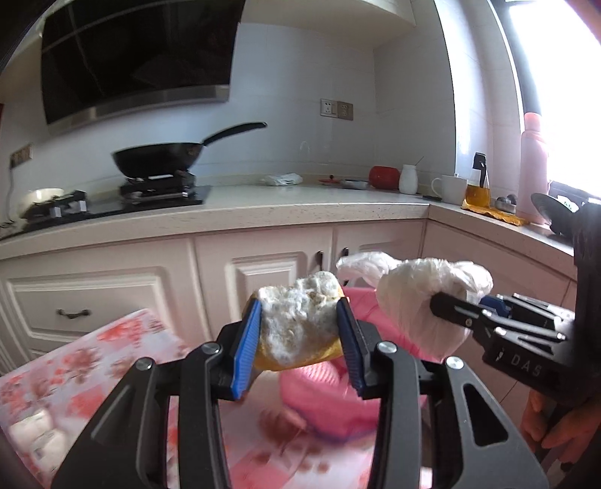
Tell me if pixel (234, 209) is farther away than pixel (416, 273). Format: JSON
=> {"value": true}
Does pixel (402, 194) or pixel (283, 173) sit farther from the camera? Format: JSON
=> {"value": "pixel (283, 173)"}
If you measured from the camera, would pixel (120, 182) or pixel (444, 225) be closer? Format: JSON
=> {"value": "pixel (444, 225)"}
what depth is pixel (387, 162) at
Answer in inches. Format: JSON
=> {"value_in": 40}
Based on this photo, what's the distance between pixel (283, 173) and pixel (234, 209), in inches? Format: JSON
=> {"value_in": 26}
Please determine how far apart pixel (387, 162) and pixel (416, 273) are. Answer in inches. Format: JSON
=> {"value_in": 40}
